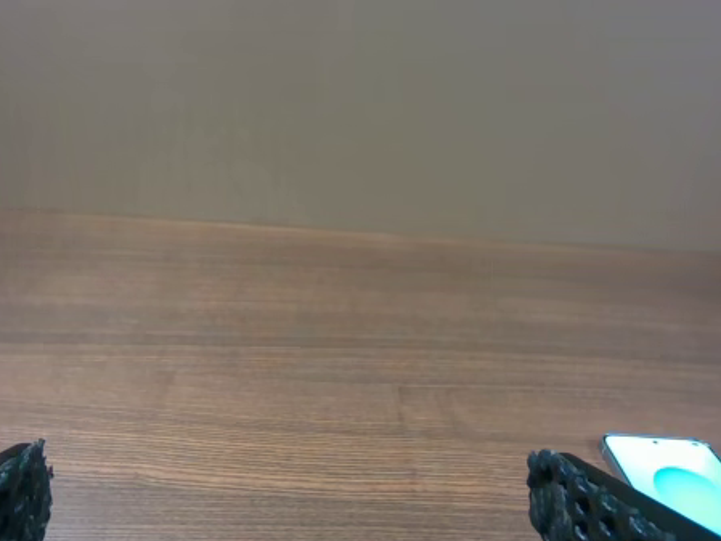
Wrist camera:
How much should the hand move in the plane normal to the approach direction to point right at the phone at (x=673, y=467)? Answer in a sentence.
Aligning the claw with the phone at (x=673, y=467) in the gripper's frame takes 233 mm right and 169 mm down.

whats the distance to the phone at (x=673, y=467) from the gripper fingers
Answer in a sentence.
The phone at (x=673, y=467) sits 334 mm from the gripper's fingertips.

